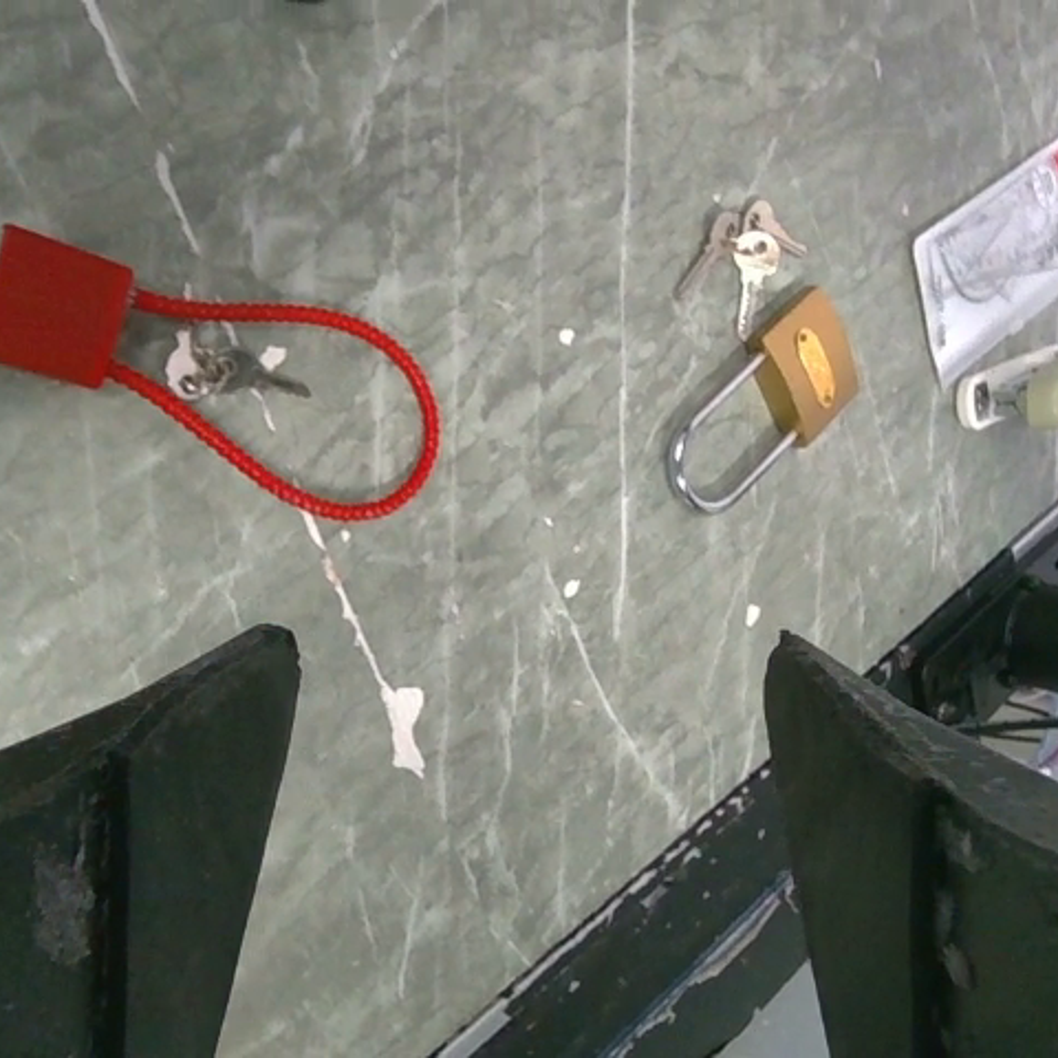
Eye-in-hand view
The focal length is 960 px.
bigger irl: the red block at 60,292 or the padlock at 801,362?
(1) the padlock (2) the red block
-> 1
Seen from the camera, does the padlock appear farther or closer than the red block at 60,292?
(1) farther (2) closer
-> 1
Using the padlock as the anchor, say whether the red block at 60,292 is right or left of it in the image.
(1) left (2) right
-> 1
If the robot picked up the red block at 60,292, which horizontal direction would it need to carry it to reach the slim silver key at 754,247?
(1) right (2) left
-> 1
